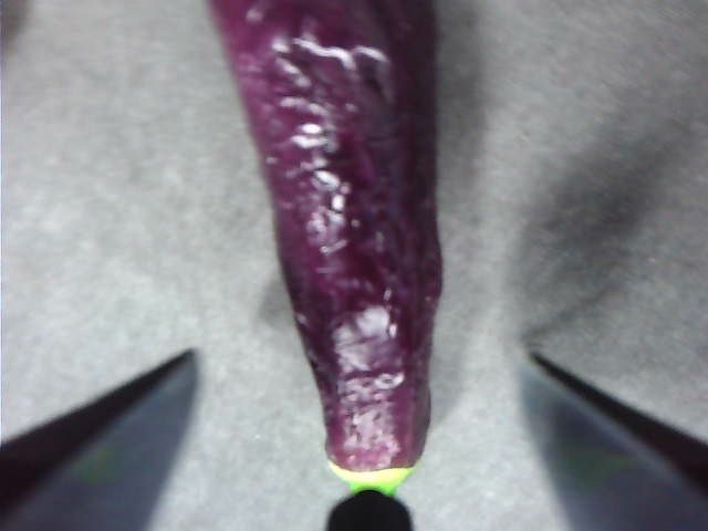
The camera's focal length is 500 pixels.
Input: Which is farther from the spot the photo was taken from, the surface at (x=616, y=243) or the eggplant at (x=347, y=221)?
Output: the surface at (x=616, y=243)
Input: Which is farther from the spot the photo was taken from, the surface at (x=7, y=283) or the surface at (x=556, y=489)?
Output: the surface at (x=7, y=283)
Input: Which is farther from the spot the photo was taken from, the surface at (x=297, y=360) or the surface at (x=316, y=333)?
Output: the surface at (x=297, y=360)
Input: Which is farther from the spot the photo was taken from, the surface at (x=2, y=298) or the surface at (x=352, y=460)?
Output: the surface at (x=2, y=298)
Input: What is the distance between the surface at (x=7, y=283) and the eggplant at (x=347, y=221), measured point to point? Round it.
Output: 13 centimeters
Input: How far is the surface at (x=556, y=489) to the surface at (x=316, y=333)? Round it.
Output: 6 centimeters
